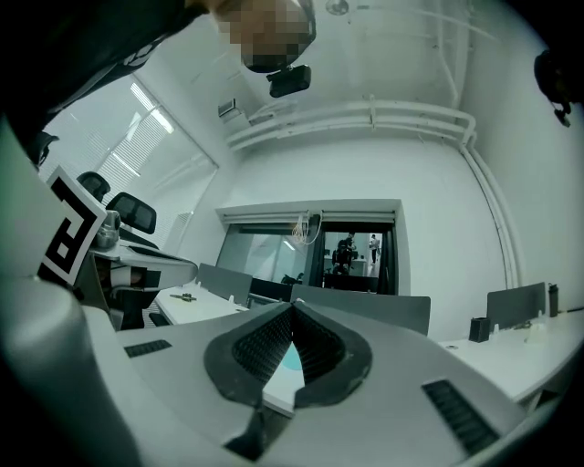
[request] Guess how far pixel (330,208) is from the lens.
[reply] Estimated at 50.8 in.
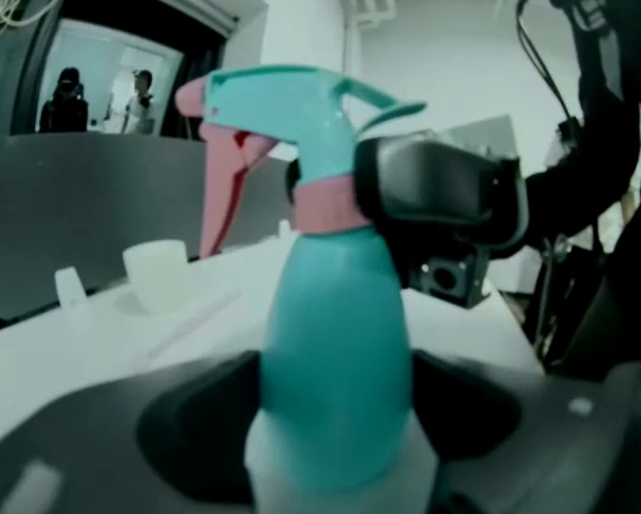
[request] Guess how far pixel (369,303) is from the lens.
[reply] Estimated at 3.1 in.
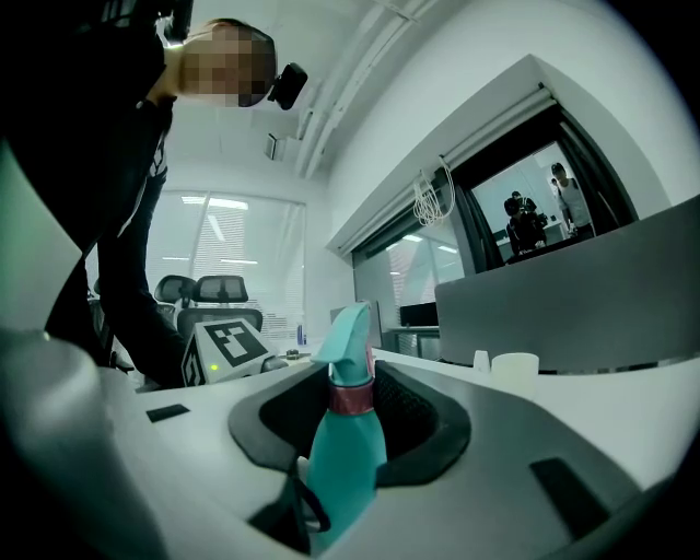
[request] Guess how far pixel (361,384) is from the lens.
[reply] Estimated at 3.7 in.
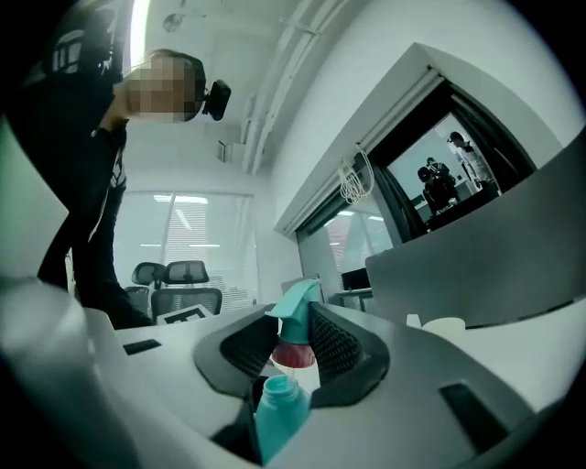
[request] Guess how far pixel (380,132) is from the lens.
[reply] Estimated at 25.3 in.
